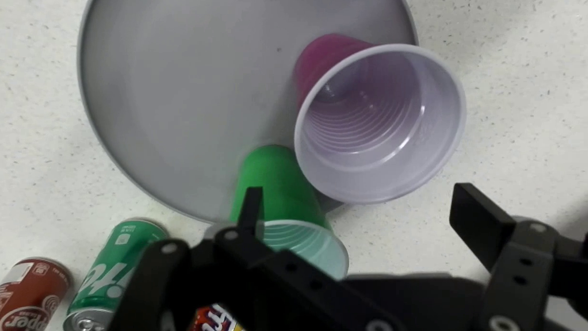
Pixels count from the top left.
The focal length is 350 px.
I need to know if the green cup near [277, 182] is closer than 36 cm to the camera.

yes

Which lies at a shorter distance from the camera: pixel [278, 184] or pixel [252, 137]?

pixel [278, 184]

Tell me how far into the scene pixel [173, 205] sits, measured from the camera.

32.8 cm

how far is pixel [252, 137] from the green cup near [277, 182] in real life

7.2 cm

